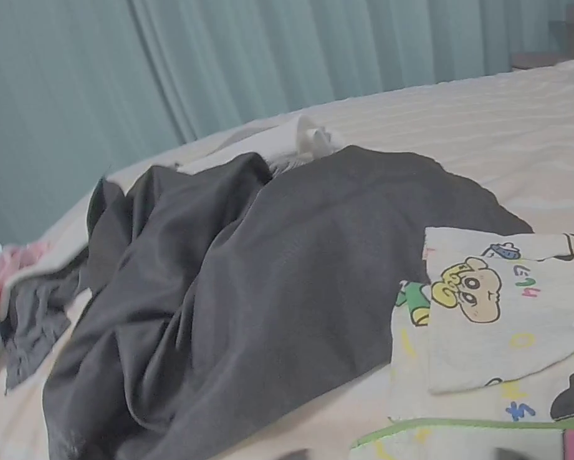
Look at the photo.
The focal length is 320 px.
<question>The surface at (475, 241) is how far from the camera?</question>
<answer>17.7 cm</answer>
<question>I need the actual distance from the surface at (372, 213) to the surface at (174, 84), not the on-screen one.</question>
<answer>134.5 cm</answer>
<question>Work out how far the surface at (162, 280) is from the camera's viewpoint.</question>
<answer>17.9 cm</answer>
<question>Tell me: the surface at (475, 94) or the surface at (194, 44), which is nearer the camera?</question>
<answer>the surface at (475, 94)</answer>
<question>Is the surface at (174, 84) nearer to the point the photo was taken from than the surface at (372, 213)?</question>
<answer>nope</answer>
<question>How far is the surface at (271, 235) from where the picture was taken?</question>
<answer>18.5 cm</answer>
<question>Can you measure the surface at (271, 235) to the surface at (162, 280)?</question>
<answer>6.4 cm</answer>
